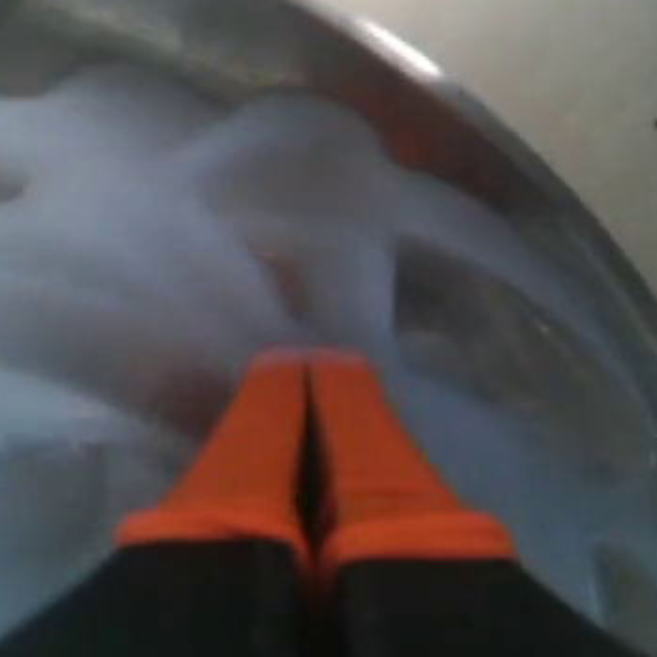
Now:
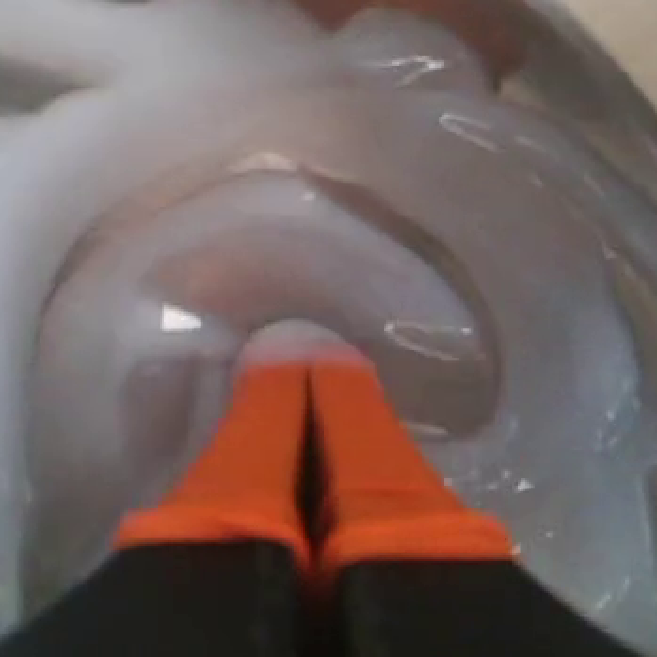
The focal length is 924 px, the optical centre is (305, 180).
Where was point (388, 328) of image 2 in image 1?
hidden
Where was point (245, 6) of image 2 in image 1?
[140, 94]
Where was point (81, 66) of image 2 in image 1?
out of view
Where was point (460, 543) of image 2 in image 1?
on the gripper
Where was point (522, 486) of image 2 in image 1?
hidden
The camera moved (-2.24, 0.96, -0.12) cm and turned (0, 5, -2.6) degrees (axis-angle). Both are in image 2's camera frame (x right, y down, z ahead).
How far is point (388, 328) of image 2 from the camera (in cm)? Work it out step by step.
In image 1: hidden, so can't triangulate
Estimated depth ≈ 12.5 cm
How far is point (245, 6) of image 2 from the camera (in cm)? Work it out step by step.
In image 1: (140, 94)
Lens distortion: small
With the camera's turn undone = (140, 94) rotated by (0, -5, 2.6) degrees = (59, 83)
Disparity in x = 59 − 245 = -186 px
Pixels from centre = 59 − 305 = -246 px
Depth = (focal length × move right − pixels from centre × move ahead) / disparity = (924 × (-2.24) − (-246) × (-0.12)) / (-186) = (-2069.76 − 29.52) / (-186) = -2099.28 / (-186) = 11.3 cm
